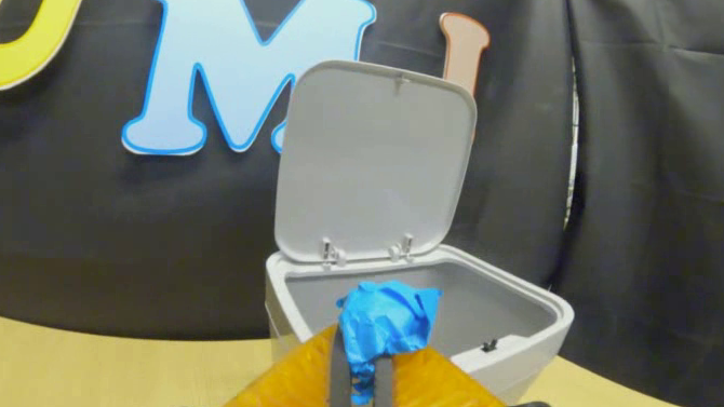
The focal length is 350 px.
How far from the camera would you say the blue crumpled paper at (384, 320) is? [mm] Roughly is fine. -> 125 mm
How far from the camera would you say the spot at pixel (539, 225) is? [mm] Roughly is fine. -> 737 mm
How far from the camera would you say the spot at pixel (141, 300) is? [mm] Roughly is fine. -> 478 mm
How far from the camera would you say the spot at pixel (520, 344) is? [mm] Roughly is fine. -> 196 mm
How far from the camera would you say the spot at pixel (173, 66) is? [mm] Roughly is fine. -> 414 mm
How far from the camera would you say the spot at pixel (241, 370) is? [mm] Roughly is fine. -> 467 mm
